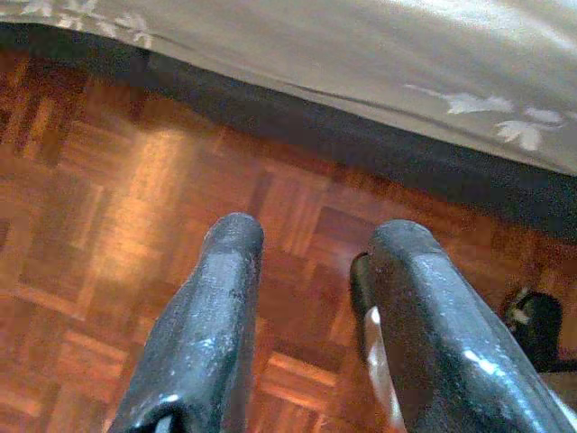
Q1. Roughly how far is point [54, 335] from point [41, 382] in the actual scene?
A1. about 9.7 cm

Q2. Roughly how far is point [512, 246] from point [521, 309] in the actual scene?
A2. about 11.3 cm

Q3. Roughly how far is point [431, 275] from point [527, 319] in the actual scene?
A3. about 71.0 cm

